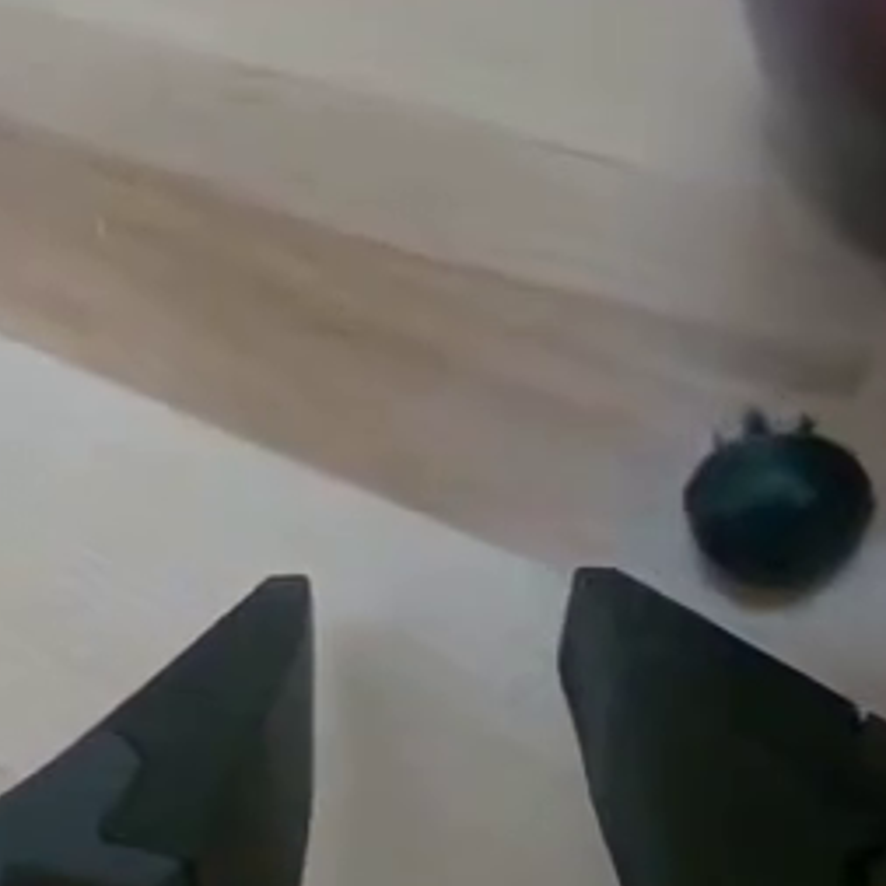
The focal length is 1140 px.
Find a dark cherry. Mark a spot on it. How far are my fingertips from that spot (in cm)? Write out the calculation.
Where the fingertips would meet: pixel (449, 610), depth ≈ 10.9 cm
Dark cherry: pixel (775, 488), depth ≈ 9.8 cm
Ahead = object depth - fingertip depth = 9.8 - 10.9 = -1.1 cm
Right of the fingertips ≈ 2.7 cm
Down from the fingertips ≈ -1.2 cm
Total distance = √(ahead² + right² + down²) = √((-1.1)² + 2.7² + (-1.2)²) = 3.2 cm
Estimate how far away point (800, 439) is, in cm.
9.9
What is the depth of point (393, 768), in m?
0.108
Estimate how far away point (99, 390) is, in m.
0.129
